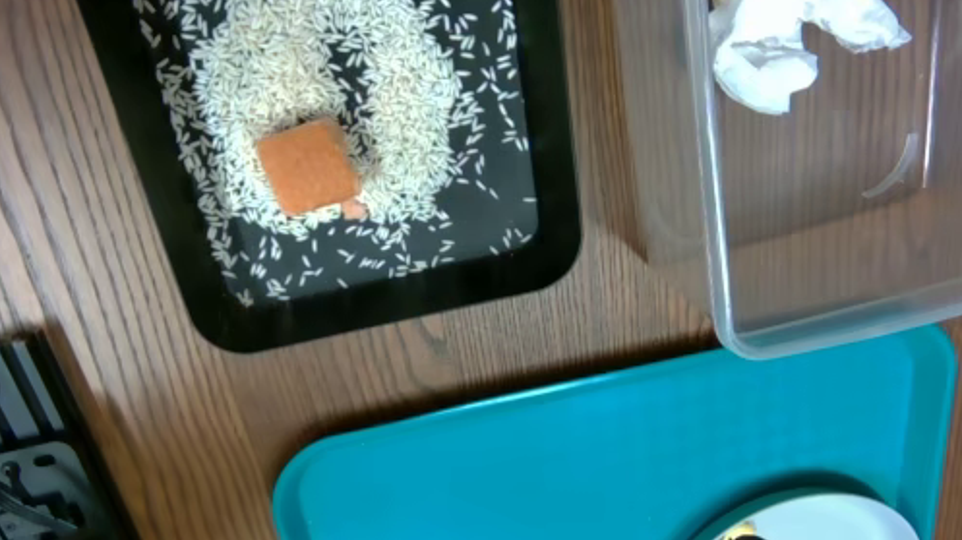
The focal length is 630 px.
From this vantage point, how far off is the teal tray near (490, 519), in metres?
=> about 0.393 metres
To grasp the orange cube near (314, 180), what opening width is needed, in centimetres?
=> about 3.7 centimetres
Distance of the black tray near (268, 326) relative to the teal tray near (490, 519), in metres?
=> about 0.184 metres
